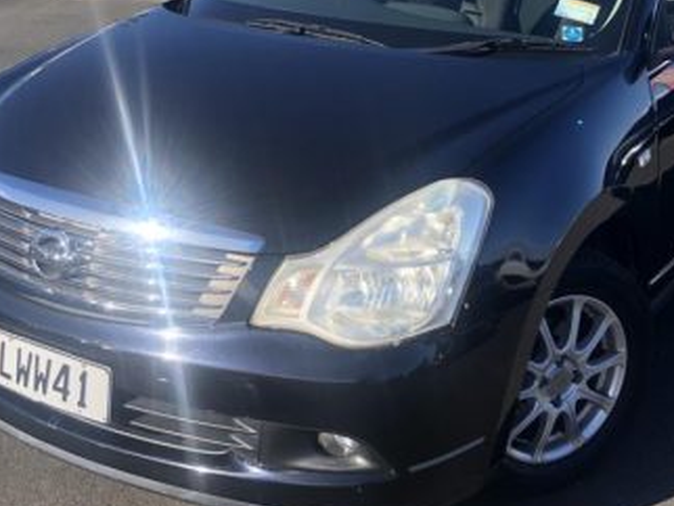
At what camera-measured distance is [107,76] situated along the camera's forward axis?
3186 mm

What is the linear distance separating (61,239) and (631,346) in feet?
5.19

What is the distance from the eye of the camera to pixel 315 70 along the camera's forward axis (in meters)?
3.17

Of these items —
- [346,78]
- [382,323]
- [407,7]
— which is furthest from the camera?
[407,7]

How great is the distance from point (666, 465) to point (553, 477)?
449mm

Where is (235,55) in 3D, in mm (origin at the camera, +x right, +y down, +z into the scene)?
(-299, -582, 3301)

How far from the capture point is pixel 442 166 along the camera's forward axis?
2.63 metres

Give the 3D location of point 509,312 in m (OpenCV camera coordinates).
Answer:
(0.40, 0.14, 2.59)

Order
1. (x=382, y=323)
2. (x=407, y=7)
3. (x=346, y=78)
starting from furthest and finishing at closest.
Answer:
(x=407, y=7) → (x=346, y=78) → (x=382, y=323)

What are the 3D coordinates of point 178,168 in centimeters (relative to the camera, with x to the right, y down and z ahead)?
(-37, -20, 268)

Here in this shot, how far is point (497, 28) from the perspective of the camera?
11.6ft

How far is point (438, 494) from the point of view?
8.54ft

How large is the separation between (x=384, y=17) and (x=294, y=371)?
1.60m

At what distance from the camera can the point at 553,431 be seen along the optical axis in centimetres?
303

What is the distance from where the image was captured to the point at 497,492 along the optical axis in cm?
296

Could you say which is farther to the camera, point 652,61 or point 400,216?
point 652,61

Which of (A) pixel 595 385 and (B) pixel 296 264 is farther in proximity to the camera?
(A) pixel 595 385

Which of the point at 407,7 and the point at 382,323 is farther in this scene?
the point at 407,7

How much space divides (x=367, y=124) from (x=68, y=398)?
974 mm

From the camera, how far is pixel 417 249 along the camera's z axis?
251 cm

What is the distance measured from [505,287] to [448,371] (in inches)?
9.6

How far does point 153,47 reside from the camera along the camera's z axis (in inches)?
135

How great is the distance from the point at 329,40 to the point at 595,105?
869 mm
